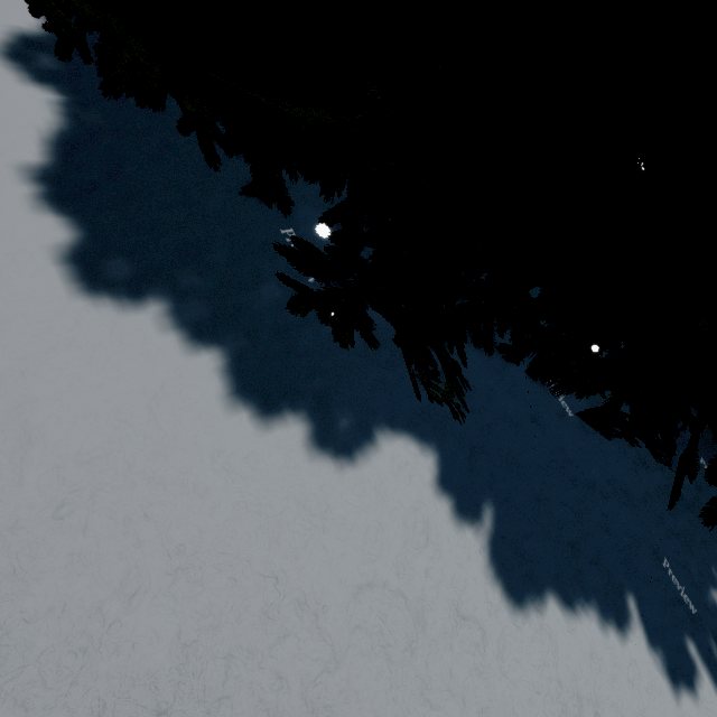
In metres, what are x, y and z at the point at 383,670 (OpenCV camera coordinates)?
(0.17, 2.06, 2.36)

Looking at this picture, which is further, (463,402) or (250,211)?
(250,211)

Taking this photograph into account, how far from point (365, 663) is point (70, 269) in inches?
128

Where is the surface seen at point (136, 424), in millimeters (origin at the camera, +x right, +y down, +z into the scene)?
(-1399, 412, 2256)

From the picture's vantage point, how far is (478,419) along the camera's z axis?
12.2 feet

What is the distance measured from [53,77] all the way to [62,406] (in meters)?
2.81

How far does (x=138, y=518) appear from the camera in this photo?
207 cm

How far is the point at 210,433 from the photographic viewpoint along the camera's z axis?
7.97ft

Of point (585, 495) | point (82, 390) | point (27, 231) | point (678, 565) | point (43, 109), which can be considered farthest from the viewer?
point (678, 565)

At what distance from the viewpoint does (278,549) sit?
2.35 meters

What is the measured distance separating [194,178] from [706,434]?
868 centimetres

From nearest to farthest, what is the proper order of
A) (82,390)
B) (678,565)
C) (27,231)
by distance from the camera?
(82,390), (27,231), (678,565)

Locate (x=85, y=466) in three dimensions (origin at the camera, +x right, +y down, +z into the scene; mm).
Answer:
(-1558, 617, 2047)

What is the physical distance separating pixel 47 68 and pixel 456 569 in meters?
5.31

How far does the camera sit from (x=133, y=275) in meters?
2.61

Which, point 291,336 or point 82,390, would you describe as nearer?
point 82,390

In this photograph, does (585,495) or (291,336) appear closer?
(291,336)

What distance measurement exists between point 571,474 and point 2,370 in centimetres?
508

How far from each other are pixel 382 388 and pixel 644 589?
3.73 metres

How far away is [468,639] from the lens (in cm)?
273

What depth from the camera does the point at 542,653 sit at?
9.78 feet

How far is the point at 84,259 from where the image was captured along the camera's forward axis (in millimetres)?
2494

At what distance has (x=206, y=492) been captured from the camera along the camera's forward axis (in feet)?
7.52
